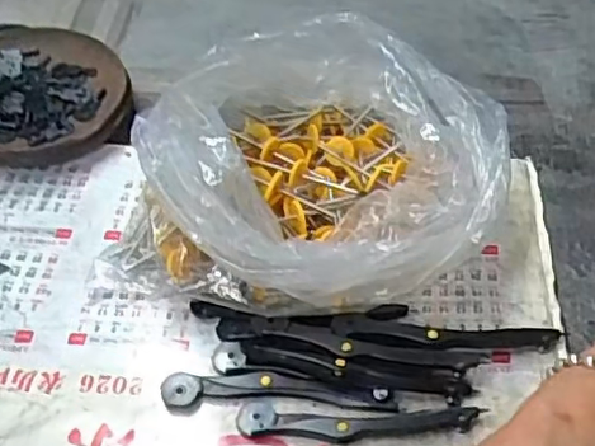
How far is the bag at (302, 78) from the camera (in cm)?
41.9
